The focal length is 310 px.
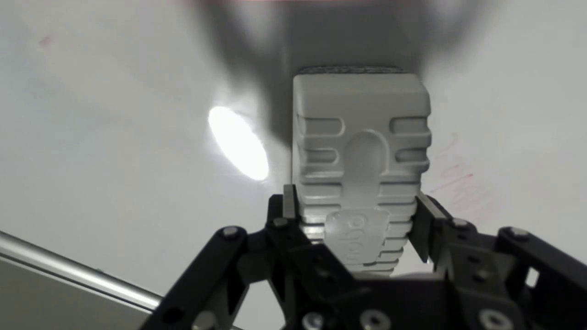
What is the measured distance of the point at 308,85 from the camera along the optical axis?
5.18 inches

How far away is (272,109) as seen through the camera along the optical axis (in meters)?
0.18

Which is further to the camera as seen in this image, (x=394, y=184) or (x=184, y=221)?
(x=184, y=221)

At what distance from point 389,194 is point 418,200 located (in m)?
0.02

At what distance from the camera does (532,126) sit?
191 mm

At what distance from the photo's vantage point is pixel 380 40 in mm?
156

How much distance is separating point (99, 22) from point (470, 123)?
0.672 ft

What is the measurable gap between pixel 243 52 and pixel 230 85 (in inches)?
0.76

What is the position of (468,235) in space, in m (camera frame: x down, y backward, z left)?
(0.027, -0.121, -0.069)

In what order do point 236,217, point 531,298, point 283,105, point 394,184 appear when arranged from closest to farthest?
point 531,298, point 394,184, point 283,105, point 236,217

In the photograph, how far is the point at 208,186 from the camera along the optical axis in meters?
0.21

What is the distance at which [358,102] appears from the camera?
0.418ft

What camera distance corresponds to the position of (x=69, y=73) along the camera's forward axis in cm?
16.0

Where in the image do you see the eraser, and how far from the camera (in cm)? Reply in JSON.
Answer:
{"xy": [362, 101], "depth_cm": 12.7}

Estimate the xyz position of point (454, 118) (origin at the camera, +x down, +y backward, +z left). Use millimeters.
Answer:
(-27, -184, -97)

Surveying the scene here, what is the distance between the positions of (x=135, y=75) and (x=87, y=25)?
2.9 centimetres

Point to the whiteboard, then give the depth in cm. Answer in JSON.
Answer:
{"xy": [138, 202], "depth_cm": 21.4}

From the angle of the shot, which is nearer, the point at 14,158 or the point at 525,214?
the point at 14,158

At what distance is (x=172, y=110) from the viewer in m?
0.17
